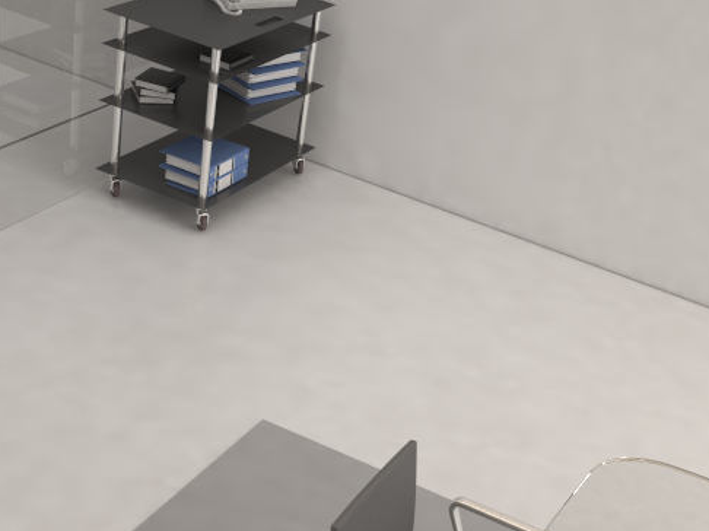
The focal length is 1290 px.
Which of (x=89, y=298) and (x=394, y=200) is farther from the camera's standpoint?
(x=394, y=200)

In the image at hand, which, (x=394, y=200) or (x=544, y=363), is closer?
(x=544, y=363)

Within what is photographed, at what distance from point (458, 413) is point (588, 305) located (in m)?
1.19

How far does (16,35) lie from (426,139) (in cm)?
199

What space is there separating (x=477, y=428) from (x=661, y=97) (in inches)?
73.3

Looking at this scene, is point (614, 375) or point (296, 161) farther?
point (296, 161)

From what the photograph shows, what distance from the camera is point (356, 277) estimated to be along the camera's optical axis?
564 cm

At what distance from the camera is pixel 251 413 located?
4.63m

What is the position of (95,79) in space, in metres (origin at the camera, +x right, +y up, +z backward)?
(-1.11, 0.80, -5.77)

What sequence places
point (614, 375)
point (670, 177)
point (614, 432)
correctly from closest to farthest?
point (614, 432) < point (614, 375) < point (670, 177)

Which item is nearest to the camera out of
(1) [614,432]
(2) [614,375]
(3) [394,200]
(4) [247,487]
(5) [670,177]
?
(4) [247,487]

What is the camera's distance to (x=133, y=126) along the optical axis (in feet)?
20.2

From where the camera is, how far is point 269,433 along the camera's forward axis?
14.9 ft

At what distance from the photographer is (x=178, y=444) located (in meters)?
4.42

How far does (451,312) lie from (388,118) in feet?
4.21

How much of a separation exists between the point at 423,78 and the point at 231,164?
1.03 metres

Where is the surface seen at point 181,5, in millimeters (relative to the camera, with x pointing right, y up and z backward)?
(-737, 1118, -5760)

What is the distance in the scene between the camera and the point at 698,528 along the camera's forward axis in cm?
320

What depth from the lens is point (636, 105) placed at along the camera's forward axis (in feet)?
18.8

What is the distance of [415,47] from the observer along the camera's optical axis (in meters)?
6.16

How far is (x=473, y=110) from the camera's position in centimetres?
613

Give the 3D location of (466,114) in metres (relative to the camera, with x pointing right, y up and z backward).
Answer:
(0.53, 0.71, -6.16)

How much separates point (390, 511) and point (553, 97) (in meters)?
3.18
